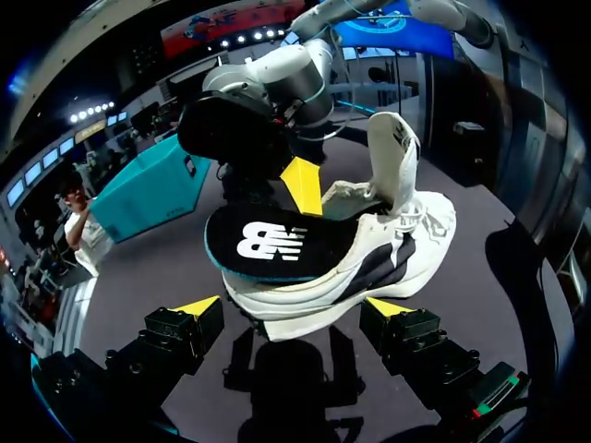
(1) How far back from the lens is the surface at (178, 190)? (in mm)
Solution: 357
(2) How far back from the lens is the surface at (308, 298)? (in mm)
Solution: 134
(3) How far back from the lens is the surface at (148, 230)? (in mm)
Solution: 390
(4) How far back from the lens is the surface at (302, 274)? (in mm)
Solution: 117
